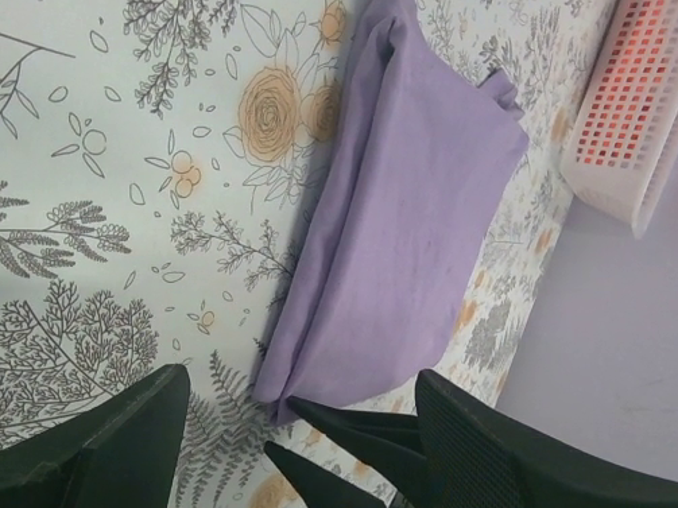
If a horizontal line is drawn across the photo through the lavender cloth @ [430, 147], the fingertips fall below it.
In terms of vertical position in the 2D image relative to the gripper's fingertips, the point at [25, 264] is further up.
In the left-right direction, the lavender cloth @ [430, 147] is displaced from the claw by 75 millimetres to the right.
